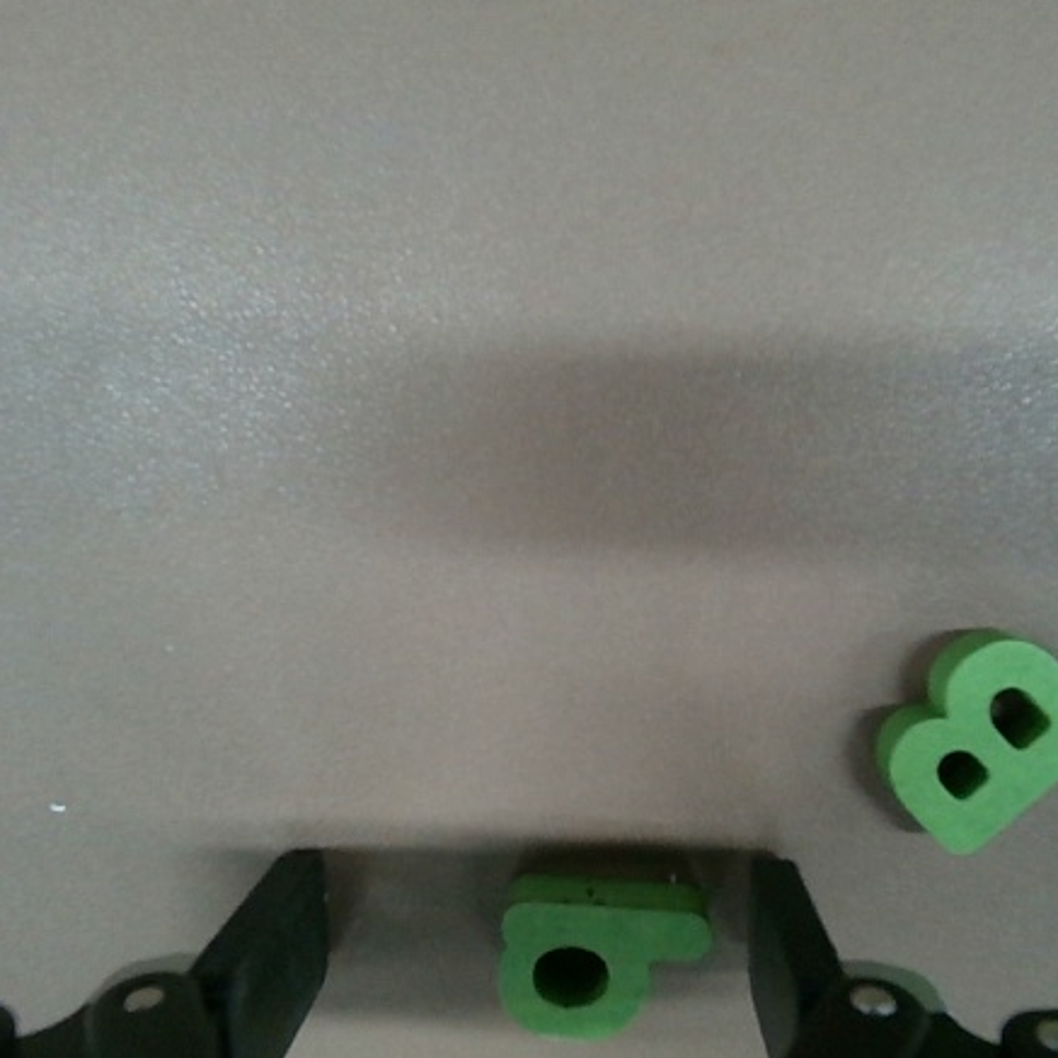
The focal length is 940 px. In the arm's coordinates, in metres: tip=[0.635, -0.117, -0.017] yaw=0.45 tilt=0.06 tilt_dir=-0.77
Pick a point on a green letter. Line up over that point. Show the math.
Green letter: at (599, 955)
Going straight down, the gripper lands at: (534, 929)
Gap right in the picture ≈ 0.011 m
Gap up in the picture ≈ 0.002 m
Picture right, in the arm's axes = (cos(yaw), sin(yaw)) = (cos(0.45), sin(0.45)) = (0.900, 0.435)
Picture up, in the arm's axes = (-sin(yaw), cos(yaw)) = (-0.435, 0.900)
Move = gap right · picture right + gap up · picture up = 0.011 · (0.900, 0.435) + 0.002 · (-0.435, 0.900) = (0.009, 0.007) m
Target = tip + move = (0.635, -0.117) + (0.009, 0.007) = (0.644, -0.110) m
Distance to move = √(0.009² + 0.007²) = 0.011 m
Lined up before moving (within 0.02 m)? 0.011 < 0.02, so yes
